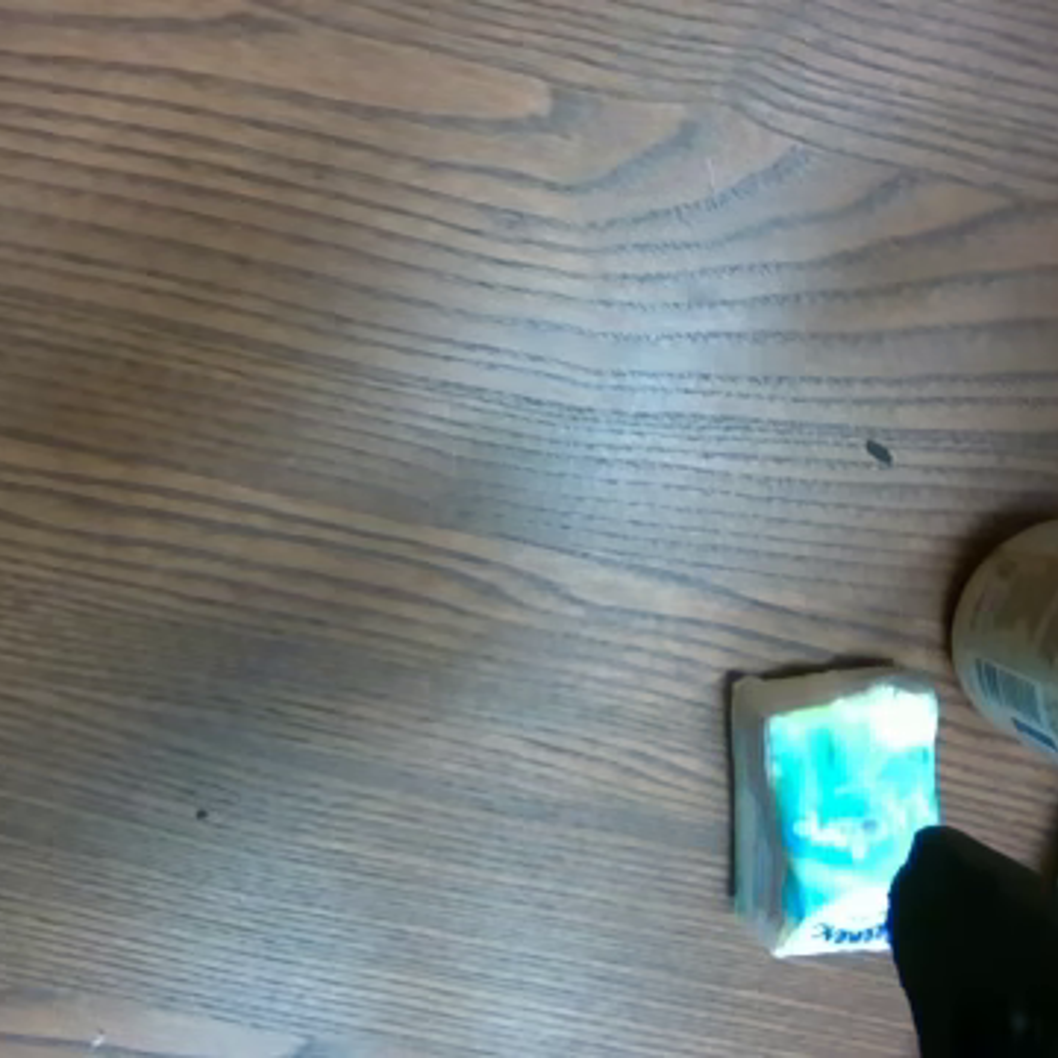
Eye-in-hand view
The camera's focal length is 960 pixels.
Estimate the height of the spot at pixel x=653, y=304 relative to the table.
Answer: About 0.000 meters
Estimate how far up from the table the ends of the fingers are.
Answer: About 0.175 meters
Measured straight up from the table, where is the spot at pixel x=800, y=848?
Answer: About 0.033 meters
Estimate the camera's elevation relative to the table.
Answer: About 0.265 meters
